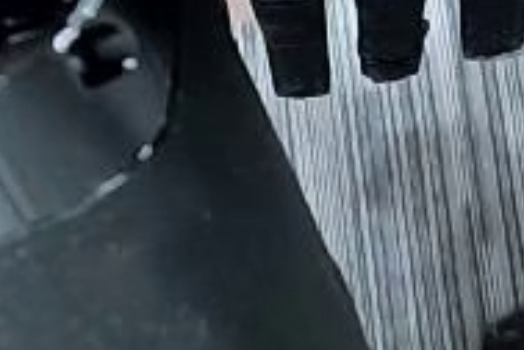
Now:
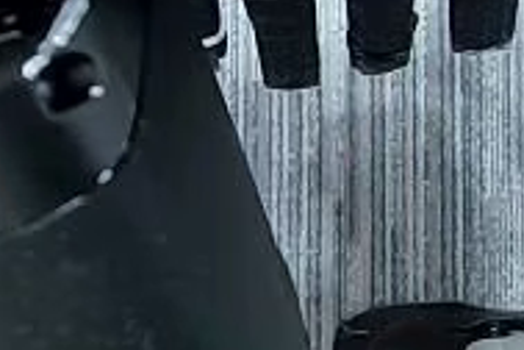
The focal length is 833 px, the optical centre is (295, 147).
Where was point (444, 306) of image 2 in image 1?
out of view
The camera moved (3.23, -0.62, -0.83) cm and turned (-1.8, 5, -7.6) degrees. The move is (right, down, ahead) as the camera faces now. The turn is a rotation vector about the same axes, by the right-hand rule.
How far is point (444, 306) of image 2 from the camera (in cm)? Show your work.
Same point in image 1: out of view, so can't triangulate
Depth ~ 57.9 cm
